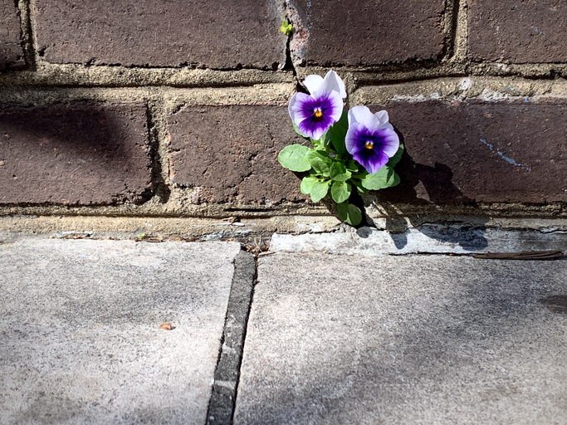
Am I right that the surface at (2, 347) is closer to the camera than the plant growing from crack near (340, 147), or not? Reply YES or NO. YES
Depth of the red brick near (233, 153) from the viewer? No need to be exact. I'd estimate 62 cm.
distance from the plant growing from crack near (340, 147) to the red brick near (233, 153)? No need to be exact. Roughly 9 cm.
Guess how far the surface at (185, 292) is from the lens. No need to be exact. Depth: 54 cm.
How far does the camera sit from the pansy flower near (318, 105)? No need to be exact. Around 58 cm.
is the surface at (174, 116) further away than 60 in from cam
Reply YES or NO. NO
